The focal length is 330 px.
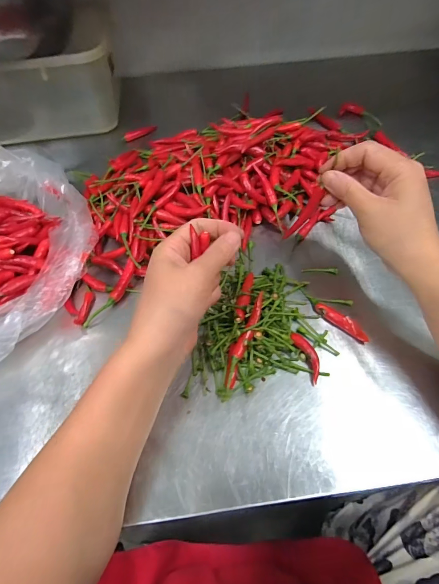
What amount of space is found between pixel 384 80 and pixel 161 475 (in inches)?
40.14

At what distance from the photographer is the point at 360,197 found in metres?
0.28

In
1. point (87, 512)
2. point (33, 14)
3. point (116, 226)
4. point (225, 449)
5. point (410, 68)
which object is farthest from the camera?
point (410, 68)

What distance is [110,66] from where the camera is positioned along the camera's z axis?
1.888 ft

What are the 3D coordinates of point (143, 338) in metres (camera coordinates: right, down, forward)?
(-0.055, 0.033, 0.238)

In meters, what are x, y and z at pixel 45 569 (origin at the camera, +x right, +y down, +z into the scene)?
(-0.105, 0.168, 0.198)

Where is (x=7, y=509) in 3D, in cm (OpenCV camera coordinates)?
(-13.6, 13.9, 21.0)

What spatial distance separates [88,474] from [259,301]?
0.20 m

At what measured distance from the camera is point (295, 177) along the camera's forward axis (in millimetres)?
433

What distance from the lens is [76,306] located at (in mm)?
374

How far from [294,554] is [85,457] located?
0.50m

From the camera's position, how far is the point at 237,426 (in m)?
0.29

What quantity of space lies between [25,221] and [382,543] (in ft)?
2.22

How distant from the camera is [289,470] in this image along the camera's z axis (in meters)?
0.27

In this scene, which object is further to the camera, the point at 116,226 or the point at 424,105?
the point at 424,105

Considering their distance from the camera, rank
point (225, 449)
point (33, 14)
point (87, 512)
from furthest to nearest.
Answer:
point (33, 14) > point (225, 449) > point (87, 512)

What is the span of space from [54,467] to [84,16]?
0.76 metres

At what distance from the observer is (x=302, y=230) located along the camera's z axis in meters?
0.42

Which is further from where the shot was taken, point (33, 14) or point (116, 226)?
point (33, 14)

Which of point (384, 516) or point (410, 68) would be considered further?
point (410, 68)

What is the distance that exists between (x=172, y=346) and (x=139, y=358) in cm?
2.6

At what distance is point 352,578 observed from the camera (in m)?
0.47

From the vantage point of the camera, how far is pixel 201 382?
0.32 meters
